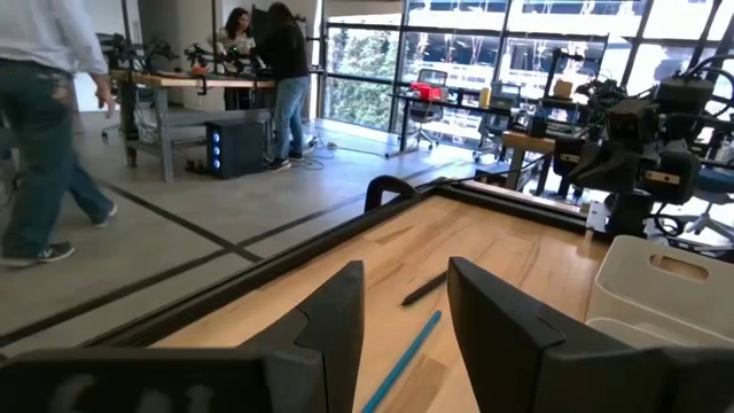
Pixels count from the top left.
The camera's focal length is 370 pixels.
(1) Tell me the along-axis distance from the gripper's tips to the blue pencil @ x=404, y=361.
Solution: I'd say 0.17 meters.
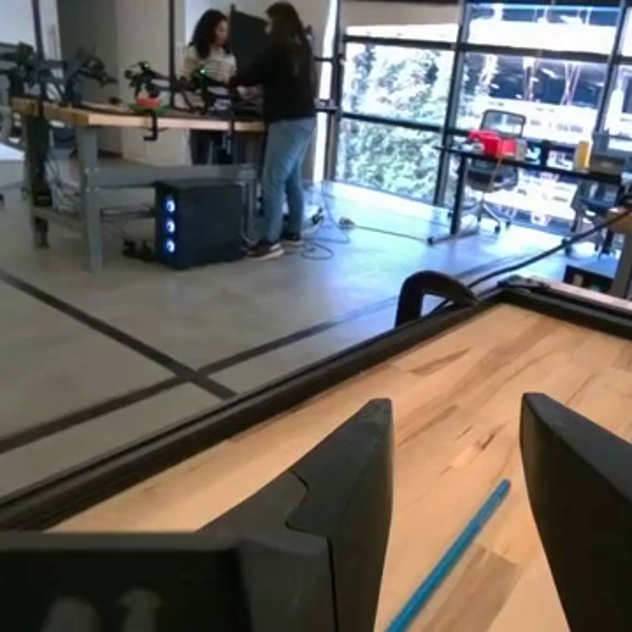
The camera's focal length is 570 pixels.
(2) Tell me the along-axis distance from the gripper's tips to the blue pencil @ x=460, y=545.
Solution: I'd say 0.18 meters.
